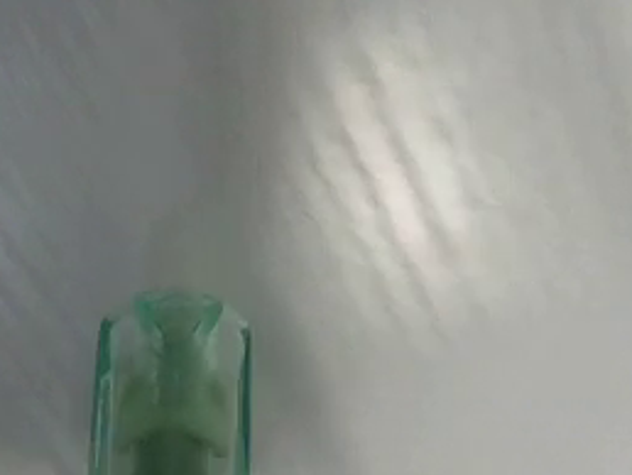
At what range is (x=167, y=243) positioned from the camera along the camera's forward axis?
5.60 inches

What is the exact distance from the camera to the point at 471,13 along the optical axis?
0.136 meters

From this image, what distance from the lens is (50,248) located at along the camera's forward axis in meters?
0.140

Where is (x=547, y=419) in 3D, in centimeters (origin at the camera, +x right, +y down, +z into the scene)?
(3.8, 3.1, 16.3)

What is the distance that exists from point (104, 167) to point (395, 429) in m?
0.064

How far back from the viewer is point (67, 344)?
0.146 meters

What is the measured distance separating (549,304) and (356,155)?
4.0cm

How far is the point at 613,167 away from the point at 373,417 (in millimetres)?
52

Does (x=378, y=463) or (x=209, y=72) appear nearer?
(x=209, y=72)

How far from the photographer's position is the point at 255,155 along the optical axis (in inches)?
5.49

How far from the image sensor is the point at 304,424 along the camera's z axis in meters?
0.158

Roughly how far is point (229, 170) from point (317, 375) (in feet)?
0.122

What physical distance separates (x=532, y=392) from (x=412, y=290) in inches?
1.13

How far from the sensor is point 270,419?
6.16 inches

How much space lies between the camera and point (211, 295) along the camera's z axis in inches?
5.77

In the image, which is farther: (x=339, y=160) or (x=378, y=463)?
(x=378, y=463)

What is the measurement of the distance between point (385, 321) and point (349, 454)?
0.083ft

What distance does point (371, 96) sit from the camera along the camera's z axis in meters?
0.138

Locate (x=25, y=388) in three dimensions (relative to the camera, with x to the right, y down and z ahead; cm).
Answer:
(-4.6, 2.4, 14.8)

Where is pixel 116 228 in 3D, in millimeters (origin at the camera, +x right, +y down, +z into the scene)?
(-29, -1, 140)
